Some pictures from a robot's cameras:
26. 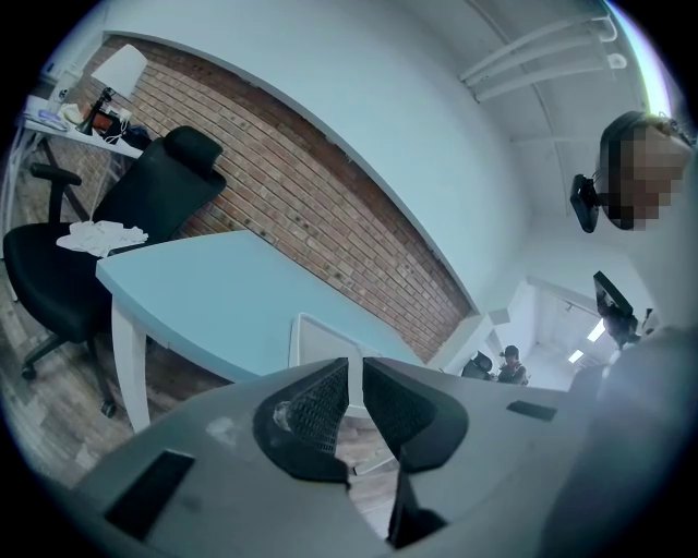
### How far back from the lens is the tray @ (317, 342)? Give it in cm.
35.3 cm

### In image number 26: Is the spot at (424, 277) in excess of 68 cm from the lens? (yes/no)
yes

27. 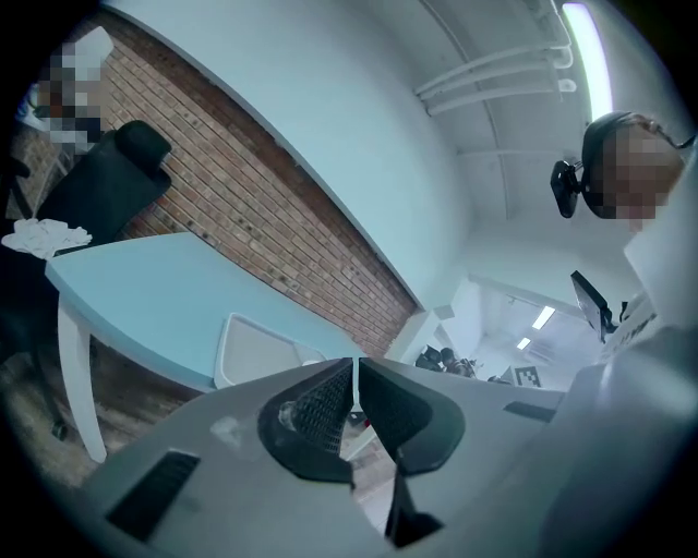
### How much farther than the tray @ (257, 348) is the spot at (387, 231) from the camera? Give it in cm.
89.1 cm

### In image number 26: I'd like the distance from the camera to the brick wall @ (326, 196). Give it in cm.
89.5 cm

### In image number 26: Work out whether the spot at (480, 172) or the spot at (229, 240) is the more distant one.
the spot at (480, 172)

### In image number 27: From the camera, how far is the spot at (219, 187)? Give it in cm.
67.7 cm

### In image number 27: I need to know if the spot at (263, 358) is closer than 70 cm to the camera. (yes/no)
yes

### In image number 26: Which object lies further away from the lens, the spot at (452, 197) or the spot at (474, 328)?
the spot at (474, 328)

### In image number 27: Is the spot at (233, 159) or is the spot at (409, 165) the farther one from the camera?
the spot at (409, 165)

